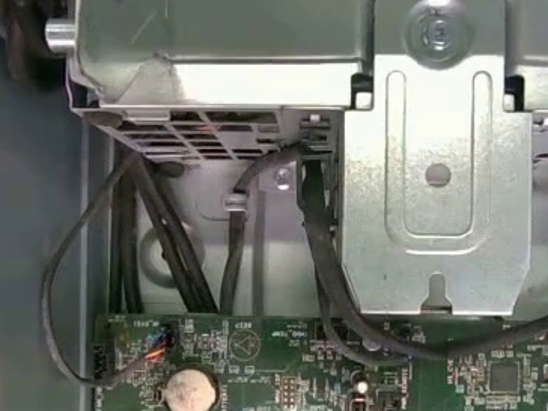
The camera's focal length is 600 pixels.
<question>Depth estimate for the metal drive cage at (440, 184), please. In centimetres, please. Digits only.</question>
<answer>15.3</answer>
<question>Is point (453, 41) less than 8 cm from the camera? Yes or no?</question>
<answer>no</answer>
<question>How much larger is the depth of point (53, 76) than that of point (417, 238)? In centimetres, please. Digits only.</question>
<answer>3.7</answer>
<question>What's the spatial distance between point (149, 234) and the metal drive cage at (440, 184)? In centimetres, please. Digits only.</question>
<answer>14.1</answer>
